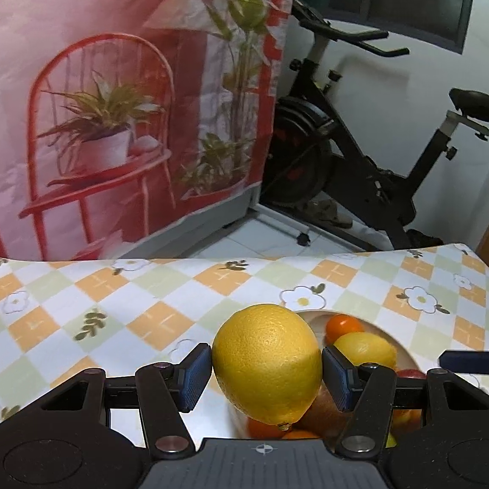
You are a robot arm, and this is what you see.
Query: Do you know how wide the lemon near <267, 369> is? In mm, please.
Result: approx. 55 mm
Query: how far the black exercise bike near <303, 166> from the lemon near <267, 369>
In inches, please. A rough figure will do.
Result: approx. 50 in
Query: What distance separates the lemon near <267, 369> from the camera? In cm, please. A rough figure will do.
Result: approx. 13 cm
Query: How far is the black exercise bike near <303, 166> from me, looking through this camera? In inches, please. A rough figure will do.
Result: approx. 51 in
